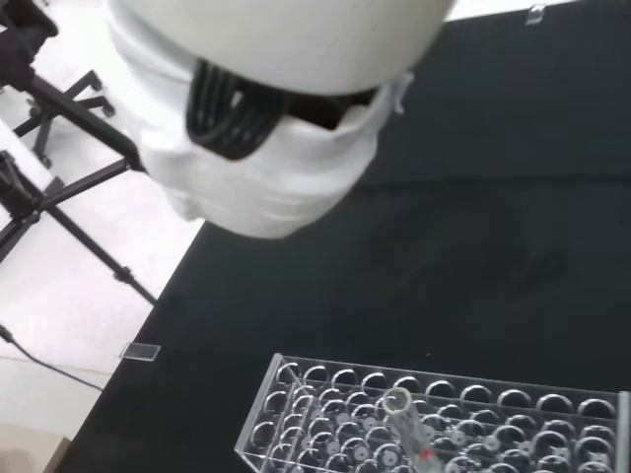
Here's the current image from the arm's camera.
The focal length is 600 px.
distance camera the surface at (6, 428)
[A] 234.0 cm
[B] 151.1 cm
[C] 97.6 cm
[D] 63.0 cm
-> D
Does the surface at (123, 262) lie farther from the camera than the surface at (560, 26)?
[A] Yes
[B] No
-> A
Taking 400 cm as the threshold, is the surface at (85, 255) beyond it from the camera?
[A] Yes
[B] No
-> B
